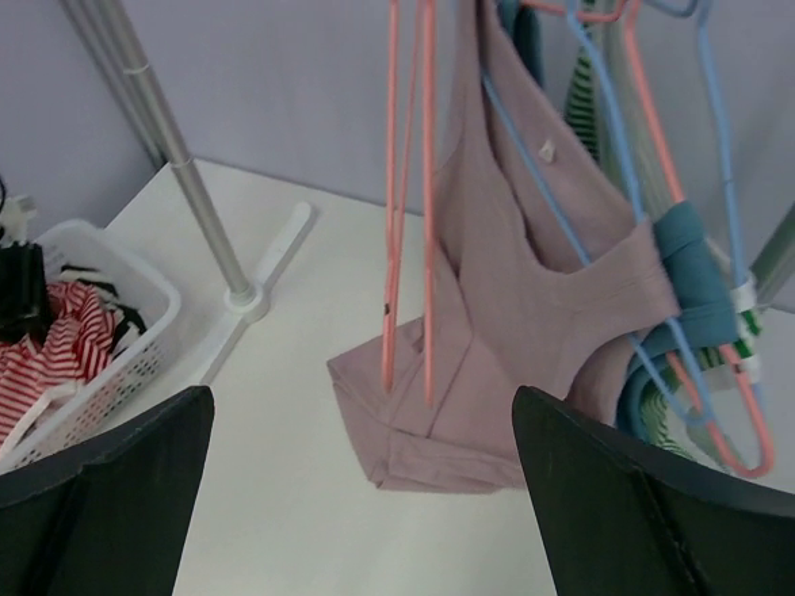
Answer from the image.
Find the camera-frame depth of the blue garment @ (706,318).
Depth: 9.6 inches.
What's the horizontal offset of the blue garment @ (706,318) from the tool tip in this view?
I'd say 6.3 inches to the right.
